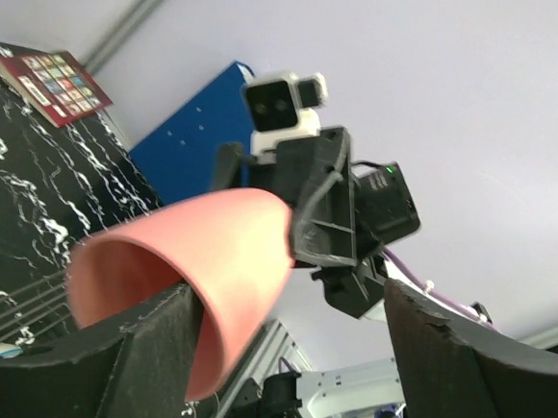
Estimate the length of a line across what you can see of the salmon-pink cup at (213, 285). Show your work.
Real span ~ 7.1 cm
Edge pixels: (124, 225), (264, 320)
Span in pixels = sqrt((264 - 124)**2 + (320 - 225)**2) = 169 px
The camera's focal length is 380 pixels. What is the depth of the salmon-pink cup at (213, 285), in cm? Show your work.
Depth = focal length * real span / span in pixels = 380 * 7.1 / 169 = 16.0 cm
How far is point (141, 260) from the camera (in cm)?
17.0
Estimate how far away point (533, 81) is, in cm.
65.8
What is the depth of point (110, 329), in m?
0.087
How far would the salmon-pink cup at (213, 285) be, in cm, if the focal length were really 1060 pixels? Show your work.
Depth = focal length * real span / span in pixels = 1060 * 7.1 / 169 = 44.5 cm
